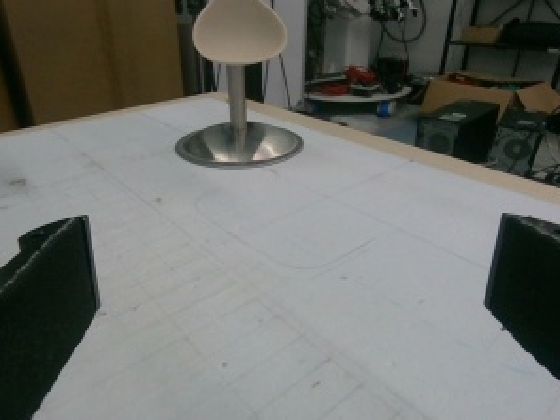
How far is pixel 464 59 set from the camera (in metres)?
3.13

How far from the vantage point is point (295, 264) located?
0.27 m

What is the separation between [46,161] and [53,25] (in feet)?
4.79

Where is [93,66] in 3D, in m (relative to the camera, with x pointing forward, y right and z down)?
(1.715, -0.809, -0.622)

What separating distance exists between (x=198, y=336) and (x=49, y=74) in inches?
69.67

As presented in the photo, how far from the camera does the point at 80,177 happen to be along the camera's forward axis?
0.40 m

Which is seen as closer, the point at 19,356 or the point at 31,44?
the point at 19,356

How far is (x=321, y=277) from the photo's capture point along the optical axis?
256 millimetres

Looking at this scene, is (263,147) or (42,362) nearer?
(42,362)

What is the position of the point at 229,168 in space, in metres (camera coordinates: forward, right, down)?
(0.415, -0.052, -0.042)

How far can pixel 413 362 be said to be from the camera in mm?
198

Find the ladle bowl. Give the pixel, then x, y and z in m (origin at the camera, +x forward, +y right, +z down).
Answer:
[240, 27], at (0.410, -0.040, -0.183)

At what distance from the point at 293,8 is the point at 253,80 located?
1204 mm

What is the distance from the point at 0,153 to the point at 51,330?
19.25 inches

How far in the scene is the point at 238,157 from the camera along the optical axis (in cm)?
42.7

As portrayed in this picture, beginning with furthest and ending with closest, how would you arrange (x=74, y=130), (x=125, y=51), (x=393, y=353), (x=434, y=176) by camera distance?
(x=125, y=51)
(x=74, y=130)
(x=434, y=176)
(x=393, y=353)

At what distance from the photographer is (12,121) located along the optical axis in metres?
1.60

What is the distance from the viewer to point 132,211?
334 mm
